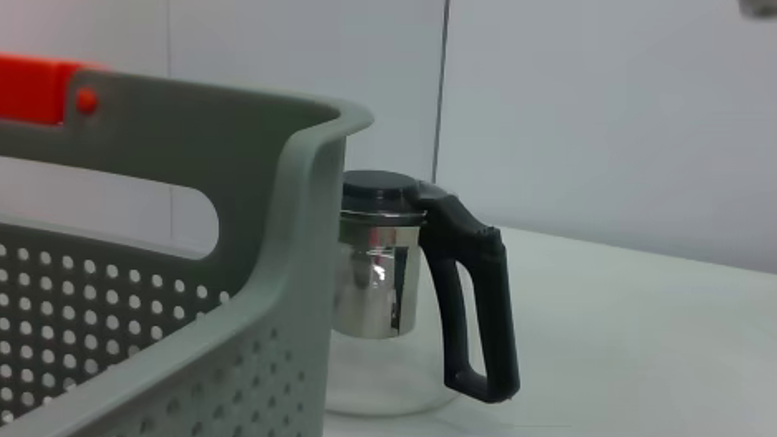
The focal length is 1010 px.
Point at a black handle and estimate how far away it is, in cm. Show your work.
Location: (454, 239)
Opposite edges: (453, 195), (491, 402)
Apparent size = sqrt((491 - 453)^2 + (402 - 195)^2) = 210 px
True size: about 11.1 cm
Distance from the camera = focal length * true size / apparent size = 1010 * 11.1 / 210 = 53.4 cm
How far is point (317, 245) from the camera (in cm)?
28.9
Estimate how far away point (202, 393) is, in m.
0.239
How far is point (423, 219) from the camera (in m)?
0.523
